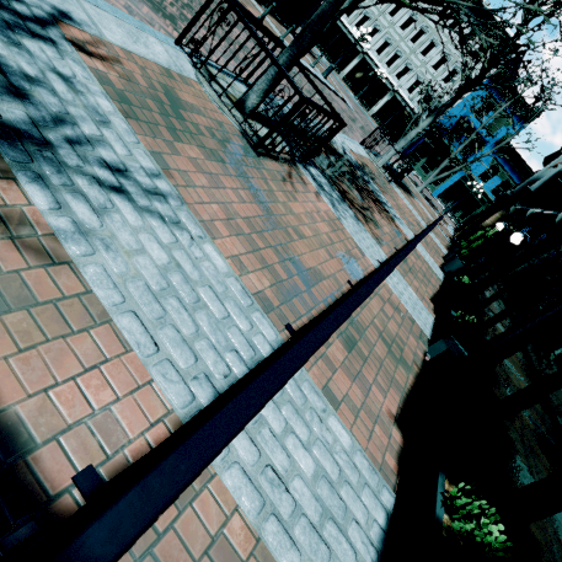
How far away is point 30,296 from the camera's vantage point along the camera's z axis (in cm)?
203

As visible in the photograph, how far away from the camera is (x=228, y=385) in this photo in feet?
8.37

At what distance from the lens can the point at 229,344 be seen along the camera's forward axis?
279cm

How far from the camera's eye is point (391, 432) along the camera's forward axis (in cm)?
374

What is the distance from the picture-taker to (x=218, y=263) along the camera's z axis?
3266 millimetres

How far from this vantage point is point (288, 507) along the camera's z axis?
2330 millimetres

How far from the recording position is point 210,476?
2.14m

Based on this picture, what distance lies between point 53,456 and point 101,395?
32cm

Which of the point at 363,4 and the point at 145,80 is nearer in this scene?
the point at 145,80

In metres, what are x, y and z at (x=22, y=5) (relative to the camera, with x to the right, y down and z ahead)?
(-2.15, -2.33, 3.44)

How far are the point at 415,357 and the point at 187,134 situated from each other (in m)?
4.11

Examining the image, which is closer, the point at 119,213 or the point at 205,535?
the point at 205,535

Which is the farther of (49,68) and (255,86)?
(255,86)

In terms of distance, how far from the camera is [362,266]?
242 inches

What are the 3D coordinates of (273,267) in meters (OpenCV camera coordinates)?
(-0.06, -0.14, 3.97)

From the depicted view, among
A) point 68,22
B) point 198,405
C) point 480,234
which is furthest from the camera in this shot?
point 480,234

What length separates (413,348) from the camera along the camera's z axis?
221 inches

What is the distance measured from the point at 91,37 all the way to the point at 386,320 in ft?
15.7

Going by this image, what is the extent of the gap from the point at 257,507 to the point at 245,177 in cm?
363

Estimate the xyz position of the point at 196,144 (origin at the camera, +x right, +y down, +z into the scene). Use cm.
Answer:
(-91, -151, 436)

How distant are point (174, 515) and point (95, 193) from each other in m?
1.98

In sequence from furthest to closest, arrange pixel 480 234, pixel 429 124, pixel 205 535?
1. pixel 429 124
2. pixel 480 234
3. pixel 205 535

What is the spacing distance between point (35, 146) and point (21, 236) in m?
0.74
